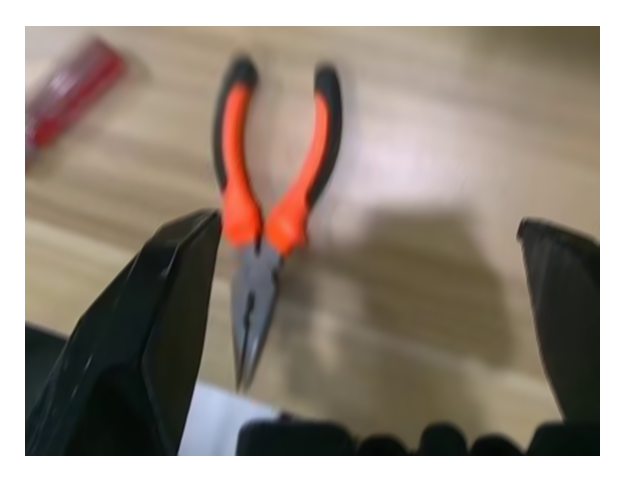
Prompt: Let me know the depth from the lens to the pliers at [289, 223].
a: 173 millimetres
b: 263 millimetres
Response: b

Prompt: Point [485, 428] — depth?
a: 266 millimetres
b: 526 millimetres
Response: a

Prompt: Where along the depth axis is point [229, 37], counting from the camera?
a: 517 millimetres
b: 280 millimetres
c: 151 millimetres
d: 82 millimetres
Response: b

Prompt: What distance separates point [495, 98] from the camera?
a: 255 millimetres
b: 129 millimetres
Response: a

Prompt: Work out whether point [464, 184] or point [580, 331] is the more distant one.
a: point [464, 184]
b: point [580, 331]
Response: a

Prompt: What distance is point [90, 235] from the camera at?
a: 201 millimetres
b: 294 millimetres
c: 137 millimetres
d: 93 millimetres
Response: b

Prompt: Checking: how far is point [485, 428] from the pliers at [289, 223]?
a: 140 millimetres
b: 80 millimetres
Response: a

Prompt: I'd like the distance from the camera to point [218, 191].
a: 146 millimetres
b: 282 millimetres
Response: b

